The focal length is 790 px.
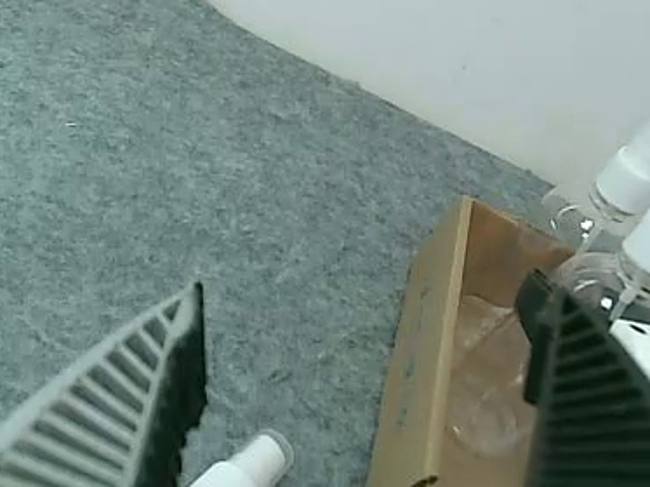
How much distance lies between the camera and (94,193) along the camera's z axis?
296 mm

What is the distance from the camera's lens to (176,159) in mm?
321

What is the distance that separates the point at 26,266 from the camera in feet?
0.887

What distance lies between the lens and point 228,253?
1.020 feet

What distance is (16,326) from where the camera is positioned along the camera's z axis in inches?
10.18

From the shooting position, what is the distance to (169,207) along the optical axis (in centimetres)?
30.8

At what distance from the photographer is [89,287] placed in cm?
27.8
